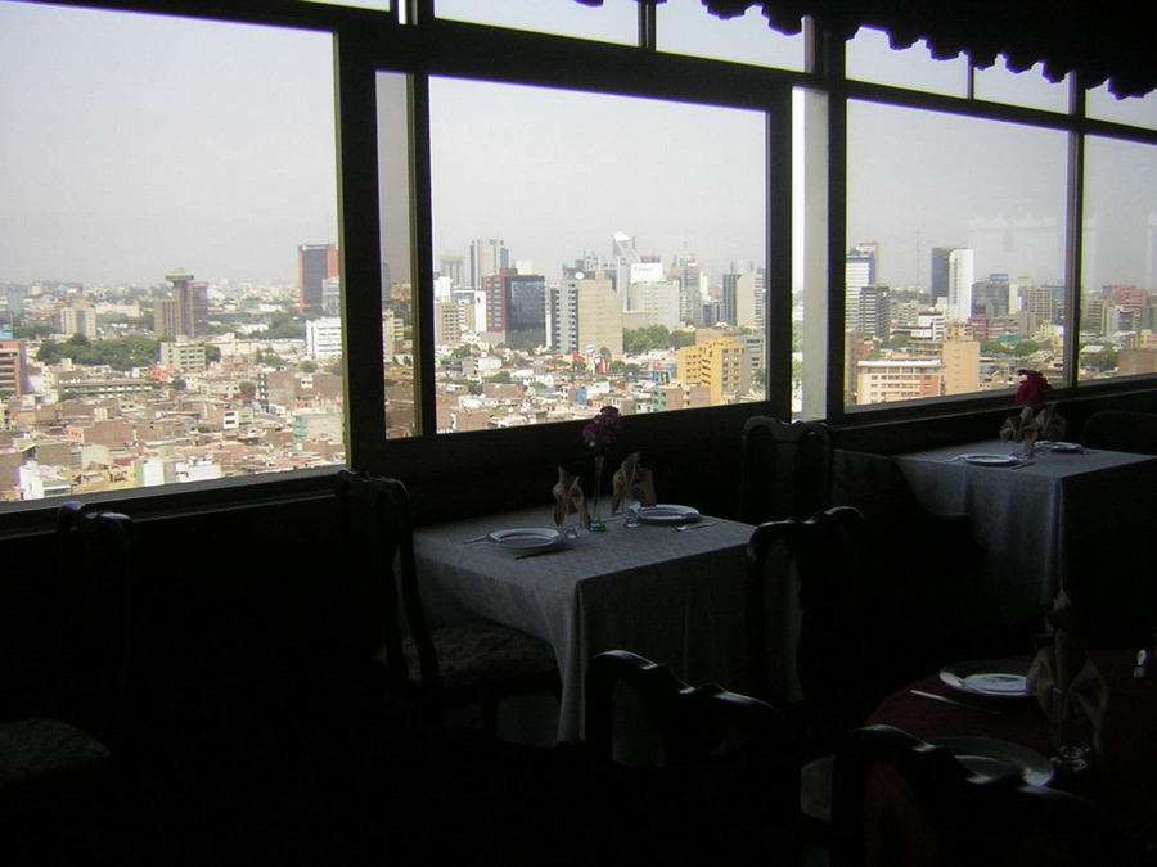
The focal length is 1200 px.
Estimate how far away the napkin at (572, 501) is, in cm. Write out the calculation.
Edge pixels: (561, 467), (562, 526)
Actual span ~ 21.3 cm
Apparent span = sqrt((562 - 561)**2 + (526 - 467)**2) = 59 px
Depth = focal length * actual span / apparent span = 1200 * 21.3 / 59 = 433.2 cm
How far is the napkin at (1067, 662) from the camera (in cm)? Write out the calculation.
Edge pixels: (1045, 618), (1100, 750)
Actual span ~ 27.0 cm
Apparent span = sqrt((1100 - 1045)**2 + (750 - 618)**2) = 143 px
Depth = focal length * actual span / apparent span = 1200 * 27.0 / 143 = 226.6 cm
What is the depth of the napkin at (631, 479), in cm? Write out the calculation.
Edge pixels: (639, 451), (612, 514)
Actual span ~ 25.8 cm
Apparent span = sqrt((639 - 612)**2 + (514 - 451)**2) = 69 px
Depth = focal length * actual span / apparent span = 1200 * 25.8 / 69 = 448.7 cm
